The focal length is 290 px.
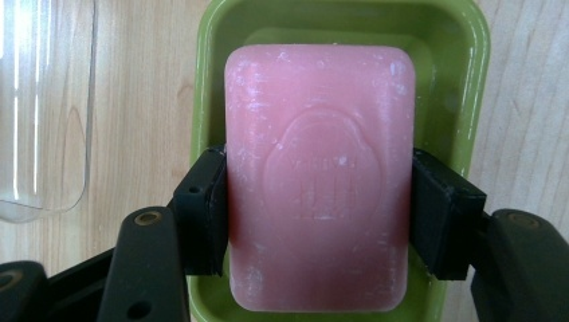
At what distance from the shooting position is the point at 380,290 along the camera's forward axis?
75 millimetres

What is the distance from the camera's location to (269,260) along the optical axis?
0.233ft

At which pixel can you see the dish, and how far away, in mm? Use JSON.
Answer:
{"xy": [474, 81], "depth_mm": 85}

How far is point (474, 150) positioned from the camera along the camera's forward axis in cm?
11.9

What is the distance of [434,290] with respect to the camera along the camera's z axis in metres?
0.094

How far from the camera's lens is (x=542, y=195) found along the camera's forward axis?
117 millimetres

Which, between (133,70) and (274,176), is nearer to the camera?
(274,176)

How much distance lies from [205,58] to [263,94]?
40mm

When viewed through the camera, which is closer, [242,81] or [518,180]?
[242,81]

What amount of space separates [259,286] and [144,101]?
110mm

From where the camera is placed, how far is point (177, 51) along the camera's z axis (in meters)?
0.135

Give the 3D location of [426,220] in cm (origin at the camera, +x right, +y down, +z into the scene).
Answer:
(3.4, 1.4, 7.1)

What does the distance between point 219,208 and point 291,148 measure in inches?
0.91

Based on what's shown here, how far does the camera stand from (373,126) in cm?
6.9

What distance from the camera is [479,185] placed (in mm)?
120

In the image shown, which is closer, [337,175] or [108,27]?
[337,175]

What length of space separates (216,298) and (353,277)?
0.061 m

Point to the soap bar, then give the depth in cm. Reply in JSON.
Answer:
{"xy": [320, 175], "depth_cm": 6.9}

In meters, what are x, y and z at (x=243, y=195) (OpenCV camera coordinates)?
(-0.010, 0.008, 0.072)
